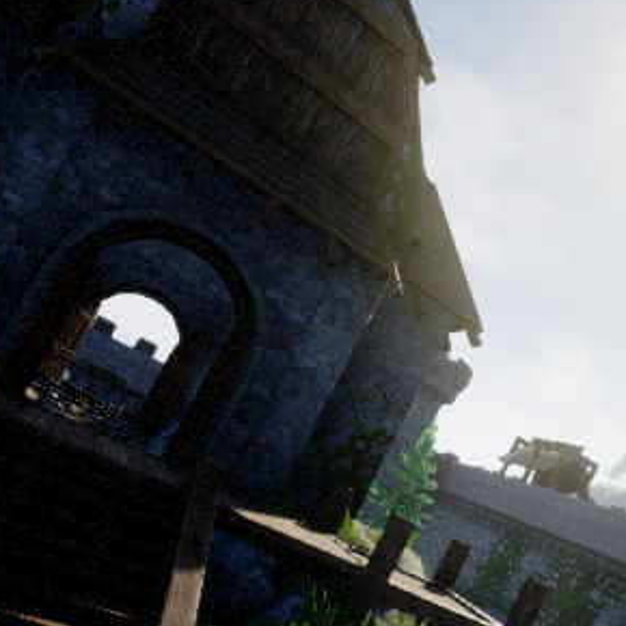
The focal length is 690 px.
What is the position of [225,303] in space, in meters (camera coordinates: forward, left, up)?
(24.35, 2.65, 0.09)

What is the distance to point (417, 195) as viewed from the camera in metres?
13.8

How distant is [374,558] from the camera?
10486 mm

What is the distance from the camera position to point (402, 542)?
1045 cm

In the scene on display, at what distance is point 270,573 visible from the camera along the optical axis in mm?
10629

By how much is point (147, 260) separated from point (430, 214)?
988cm

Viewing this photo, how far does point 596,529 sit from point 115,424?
25904 mm

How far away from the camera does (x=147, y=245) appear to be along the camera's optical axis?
23875mm

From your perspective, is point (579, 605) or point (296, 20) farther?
point (579, 605)

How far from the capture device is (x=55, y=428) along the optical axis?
10360 millimetres

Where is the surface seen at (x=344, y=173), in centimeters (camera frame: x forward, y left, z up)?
(1342, -70, 242)

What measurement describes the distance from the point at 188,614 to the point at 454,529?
146ft

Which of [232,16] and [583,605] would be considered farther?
[583,605]

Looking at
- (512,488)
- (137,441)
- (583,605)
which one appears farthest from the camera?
(512,488)

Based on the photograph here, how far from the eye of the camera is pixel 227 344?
525 inches

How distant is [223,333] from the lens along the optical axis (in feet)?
78.1

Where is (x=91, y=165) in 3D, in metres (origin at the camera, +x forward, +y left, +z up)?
(12.40, 3.28, 2.14)

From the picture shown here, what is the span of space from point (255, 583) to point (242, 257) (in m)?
5.54

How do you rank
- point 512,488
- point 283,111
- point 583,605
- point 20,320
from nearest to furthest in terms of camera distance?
point 20,320, point 283,111, point 583,605, point 512,488

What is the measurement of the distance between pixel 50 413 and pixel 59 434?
2.26 metres

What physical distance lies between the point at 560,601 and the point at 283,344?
30139 millimetres

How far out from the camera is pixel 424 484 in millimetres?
41831

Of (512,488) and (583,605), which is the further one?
(512,488)
